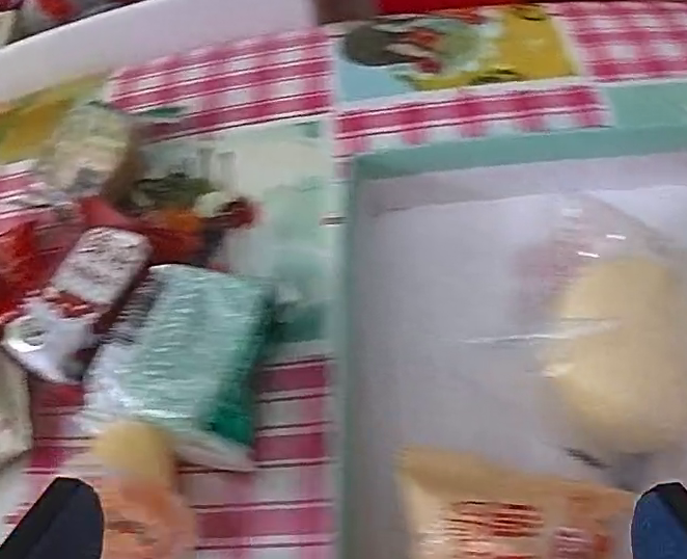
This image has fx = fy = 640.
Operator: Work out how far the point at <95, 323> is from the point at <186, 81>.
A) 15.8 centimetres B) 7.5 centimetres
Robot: A
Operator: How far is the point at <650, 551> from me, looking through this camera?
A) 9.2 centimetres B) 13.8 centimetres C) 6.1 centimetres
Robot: A
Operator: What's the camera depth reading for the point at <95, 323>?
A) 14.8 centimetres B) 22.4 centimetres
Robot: B
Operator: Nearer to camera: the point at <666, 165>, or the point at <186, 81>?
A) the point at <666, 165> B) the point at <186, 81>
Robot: A
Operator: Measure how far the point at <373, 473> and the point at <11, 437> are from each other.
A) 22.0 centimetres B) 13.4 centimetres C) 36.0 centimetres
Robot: B
